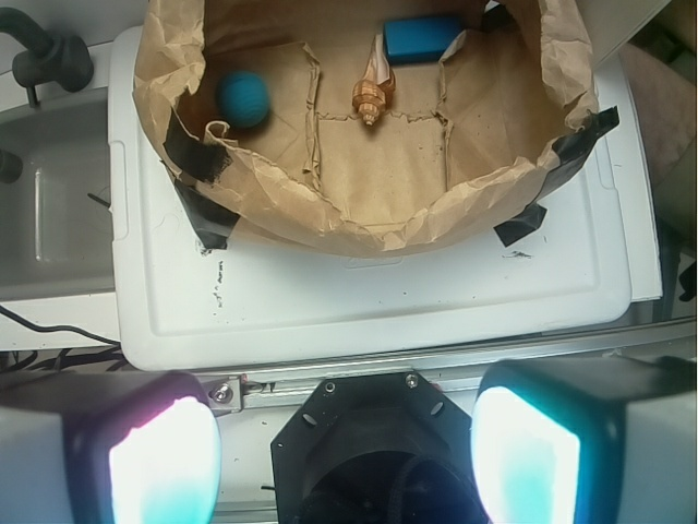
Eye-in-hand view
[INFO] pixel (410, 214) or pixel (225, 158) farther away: Pixel (410, 214)
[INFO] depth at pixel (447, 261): 288 millimeters
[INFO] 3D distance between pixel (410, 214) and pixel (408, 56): 133 millimeters
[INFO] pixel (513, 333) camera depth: 282 millimeters
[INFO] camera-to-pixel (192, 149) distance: 167 millimeters
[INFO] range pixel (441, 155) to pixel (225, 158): 197 millimeters
